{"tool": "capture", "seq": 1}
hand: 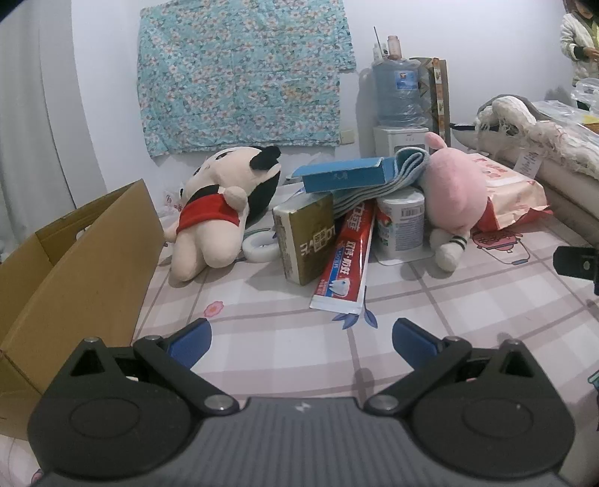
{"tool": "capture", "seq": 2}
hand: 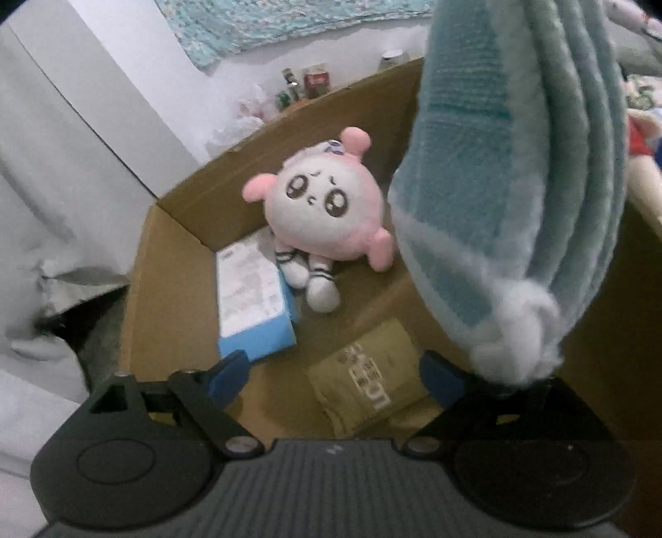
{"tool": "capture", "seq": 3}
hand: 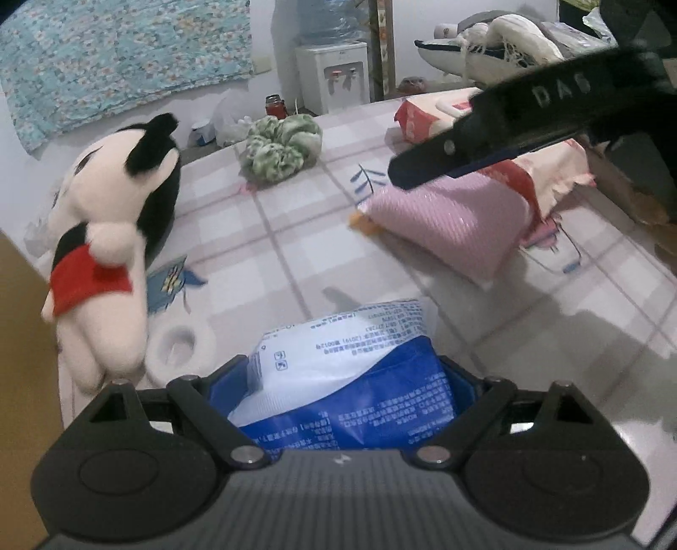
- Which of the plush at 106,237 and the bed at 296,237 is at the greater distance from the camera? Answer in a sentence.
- The bed is the more distant one.
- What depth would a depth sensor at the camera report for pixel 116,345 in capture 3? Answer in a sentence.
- It's roughly 15.1 cm from the lens.
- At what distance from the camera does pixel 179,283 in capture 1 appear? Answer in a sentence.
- I'd estimate 31.2 cm.
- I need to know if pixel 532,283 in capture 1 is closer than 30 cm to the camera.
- yes
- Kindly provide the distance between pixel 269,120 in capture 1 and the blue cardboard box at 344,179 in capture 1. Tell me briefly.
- 153.6 cm or so.
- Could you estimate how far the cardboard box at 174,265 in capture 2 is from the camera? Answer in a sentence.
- I'd estimate 25.5 cm.
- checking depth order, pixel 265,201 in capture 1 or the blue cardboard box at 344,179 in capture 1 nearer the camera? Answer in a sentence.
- The blue cardboard box at 344,179 in capture 1 sits closer.
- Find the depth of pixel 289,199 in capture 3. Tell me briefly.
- 25.8 cm from the camera.
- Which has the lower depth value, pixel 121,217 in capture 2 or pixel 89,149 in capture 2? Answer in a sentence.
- It looks like pixel 89,149 in capture 2 is nearer.
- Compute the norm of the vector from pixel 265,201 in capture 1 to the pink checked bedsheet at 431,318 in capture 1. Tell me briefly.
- ~26.1 cm
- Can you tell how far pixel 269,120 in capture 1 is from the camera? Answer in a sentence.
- The camera is 153.3 cm from pixel 269,120 in capture 1.
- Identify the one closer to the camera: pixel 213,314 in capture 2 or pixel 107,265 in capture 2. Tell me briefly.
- Pixel 213,314 in capture 2, it seems.
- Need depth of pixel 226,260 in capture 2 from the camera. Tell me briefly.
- Maybe 31.6 cm.
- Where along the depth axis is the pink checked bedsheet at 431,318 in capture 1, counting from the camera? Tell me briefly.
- 19.2 cm, roughly.
